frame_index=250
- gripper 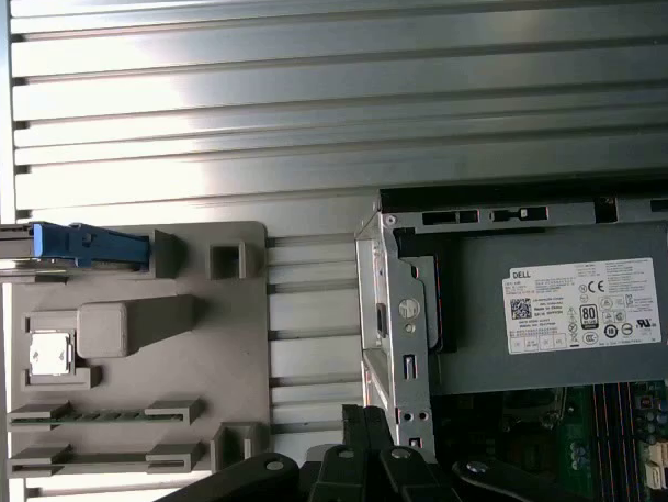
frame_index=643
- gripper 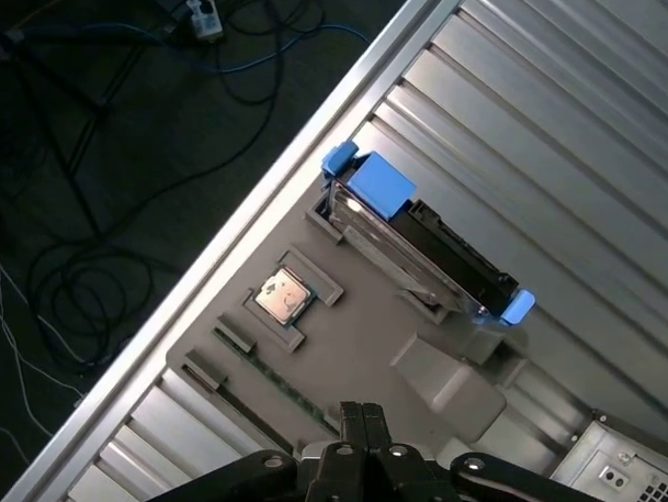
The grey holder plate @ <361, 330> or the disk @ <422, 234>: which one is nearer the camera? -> the disk
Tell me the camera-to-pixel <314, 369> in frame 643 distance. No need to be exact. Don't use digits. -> thirty-four centimetres
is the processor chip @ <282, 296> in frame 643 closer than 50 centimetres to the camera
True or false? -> true
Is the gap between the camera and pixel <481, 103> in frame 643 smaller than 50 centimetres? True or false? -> true
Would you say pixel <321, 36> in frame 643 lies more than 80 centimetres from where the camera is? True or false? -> true
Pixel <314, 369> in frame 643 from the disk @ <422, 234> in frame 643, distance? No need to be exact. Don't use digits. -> eighteen centimetres
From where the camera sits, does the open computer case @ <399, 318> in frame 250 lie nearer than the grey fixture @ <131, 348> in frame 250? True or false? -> true
